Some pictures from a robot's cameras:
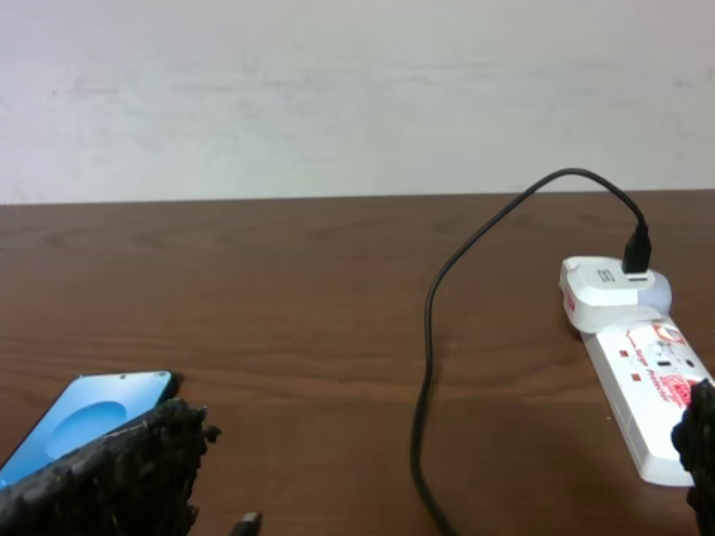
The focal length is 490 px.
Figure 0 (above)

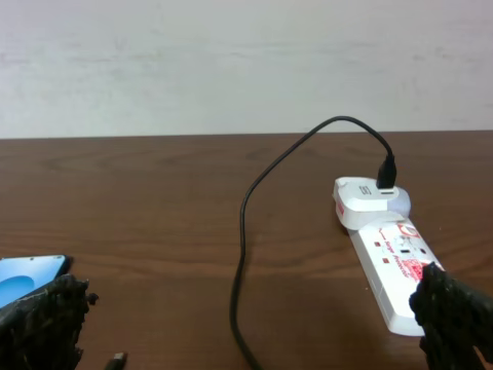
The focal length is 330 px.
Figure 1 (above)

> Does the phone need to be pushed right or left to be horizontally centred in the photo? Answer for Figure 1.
Right.
